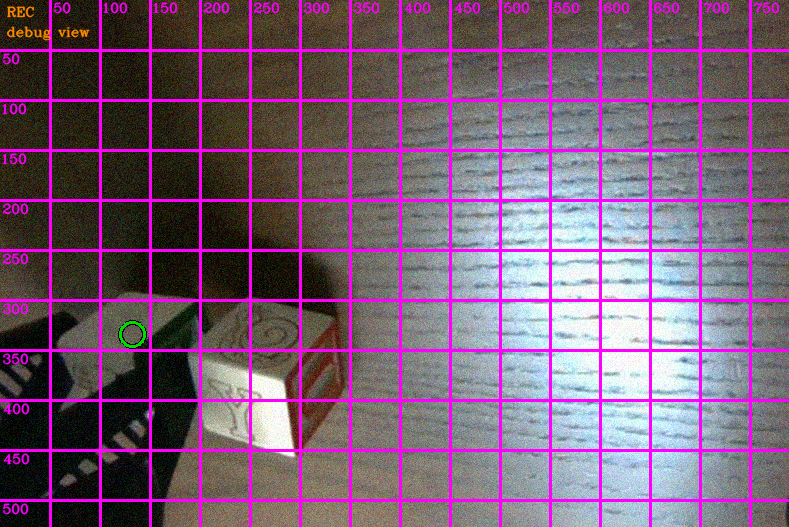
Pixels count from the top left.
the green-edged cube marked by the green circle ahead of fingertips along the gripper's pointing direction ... 8.8 cm
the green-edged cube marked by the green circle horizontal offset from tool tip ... left 9.7 cm
